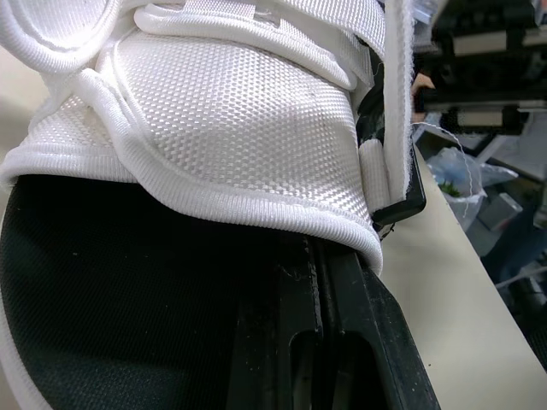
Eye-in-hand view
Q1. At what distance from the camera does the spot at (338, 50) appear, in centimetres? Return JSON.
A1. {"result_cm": 9.4}

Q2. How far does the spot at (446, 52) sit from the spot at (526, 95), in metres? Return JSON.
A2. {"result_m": 0.037}

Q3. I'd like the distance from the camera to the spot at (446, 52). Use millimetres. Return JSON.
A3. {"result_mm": 138}

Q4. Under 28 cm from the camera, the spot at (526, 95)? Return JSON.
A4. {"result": true}

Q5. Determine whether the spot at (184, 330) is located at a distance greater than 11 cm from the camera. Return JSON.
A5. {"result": false}

